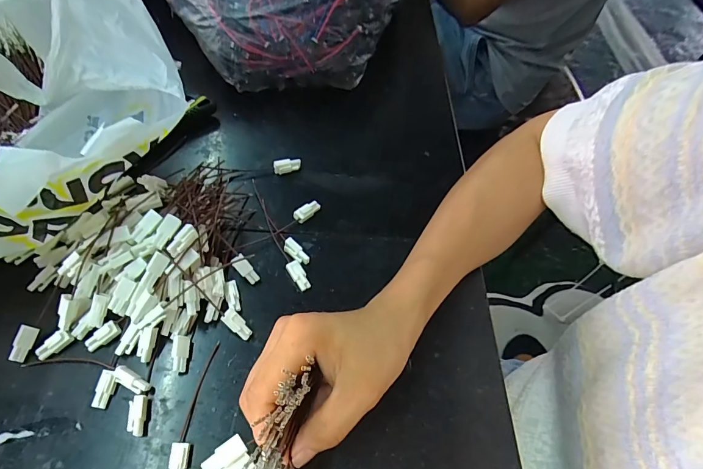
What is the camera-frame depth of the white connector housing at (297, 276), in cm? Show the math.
Opposite edges: (290, 261), (307, 289)
True span across the line of sight ≈ 2.7 cm
Apparent span = √((307 − 290)² + (289 − 261)²) = 33 px
Focal length ≈ 380 px
Distance from the camera = focal length × true span ÷ apparent span = 380 × 2.7 ÷ 33 = 31.1 cm
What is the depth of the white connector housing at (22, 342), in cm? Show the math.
Opposite edges: (30, 326), (15, 362)
True span across the line of sight ≈ 2.8 cm
Apparent span = √((30 − 15)² + (362 − 326)²) = 39 px
Distance from the camera = focal length × true span ÷ apparent span = 380 × 2.8 ÷ 39 = 27.3 cm
